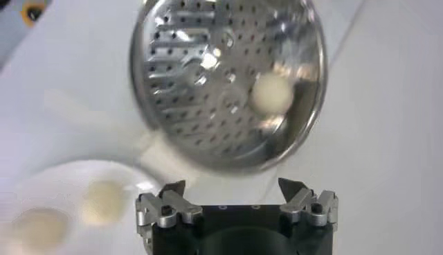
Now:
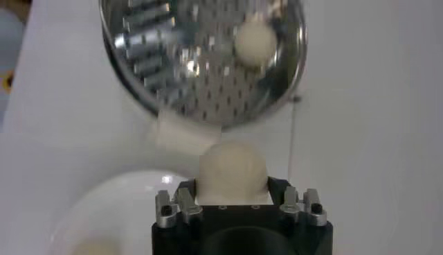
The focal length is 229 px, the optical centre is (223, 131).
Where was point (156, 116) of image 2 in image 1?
[151, 130]
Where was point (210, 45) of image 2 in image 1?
[230, 79]
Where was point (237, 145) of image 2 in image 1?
hidden
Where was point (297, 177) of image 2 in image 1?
hidden
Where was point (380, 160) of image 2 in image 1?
[342, 231]
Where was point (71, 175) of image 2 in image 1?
[49, 142]
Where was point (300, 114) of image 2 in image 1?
[287, 163]
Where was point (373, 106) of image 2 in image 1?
[356, 180]
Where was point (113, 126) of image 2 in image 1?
[108, 110]
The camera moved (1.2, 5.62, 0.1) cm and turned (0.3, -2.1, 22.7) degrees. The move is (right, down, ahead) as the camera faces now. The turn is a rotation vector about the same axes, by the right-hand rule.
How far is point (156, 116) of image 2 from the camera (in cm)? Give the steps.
In image 1: (151, 130)
Lens distortion: small
With the camera's turn undone = (151, 130) rotated by (-0.3, 2.1, -22.7) degrees = (165, 157)
Shift in y = 157 − 116 = 41 px
Pixels from centre = 157 − 131 = 26 px
Depth = (focal length × move down − pixels from centre × move ahead) / shift = (229 × 5.62 − 26 × 0.1) / 41 = (1286.98 − 2.6) / 41 = 1284.38 / 41 = 31.3 cm
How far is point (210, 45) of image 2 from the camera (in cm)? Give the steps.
In image 1: (230, 79)
Lens distortion: small
With the camera's turn undone = (230, 79) rotated by (-0.3, 2.1, -22.7) degrees = (218, 80)
Shift in y = 80 − 45 = 35 px
Pixels from centre = 80 − 131 = -51 px
Depth = (focal length × move down − pixels from centre × move ahead) / shift = (229 × 5.62 − (-51) × 0.1) / 35 = (1286.98 − (-5.1)) / 35 = 1292.08 / 35 = 36.9 cm
